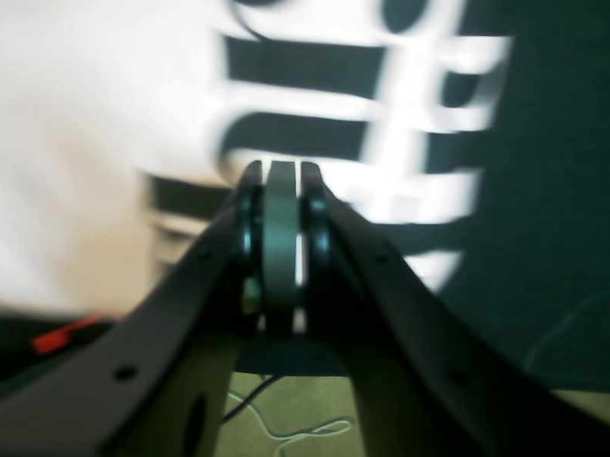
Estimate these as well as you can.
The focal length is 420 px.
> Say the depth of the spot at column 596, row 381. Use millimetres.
206 mm
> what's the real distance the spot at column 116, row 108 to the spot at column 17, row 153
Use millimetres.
53 mm
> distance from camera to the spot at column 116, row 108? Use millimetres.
178 mm
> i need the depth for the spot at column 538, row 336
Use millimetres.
200 mm
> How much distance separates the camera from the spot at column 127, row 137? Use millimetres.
182 mm
